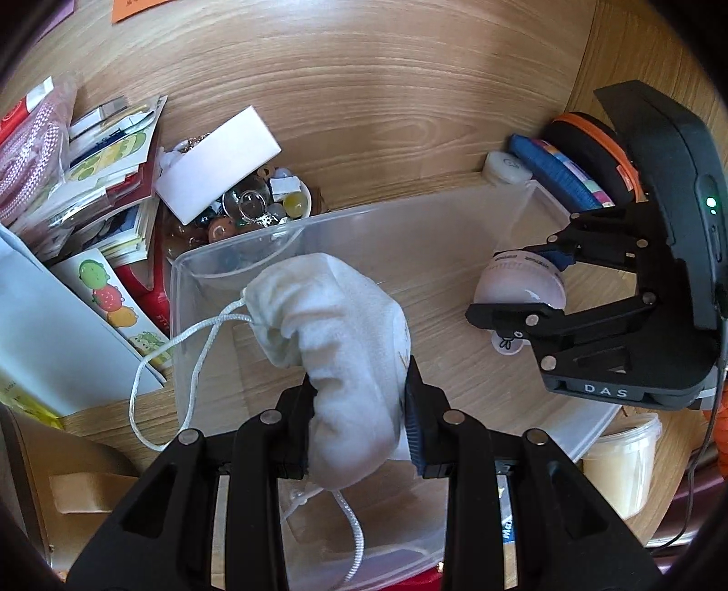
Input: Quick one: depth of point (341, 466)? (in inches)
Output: 2.9
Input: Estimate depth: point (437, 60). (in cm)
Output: 18.1
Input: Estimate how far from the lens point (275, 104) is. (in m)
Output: 0.168
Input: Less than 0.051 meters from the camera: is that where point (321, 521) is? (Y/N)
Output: N
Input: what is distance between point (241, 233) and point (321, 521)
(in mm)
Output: 171
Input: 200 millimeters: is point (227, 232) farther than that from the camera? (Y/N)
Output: N
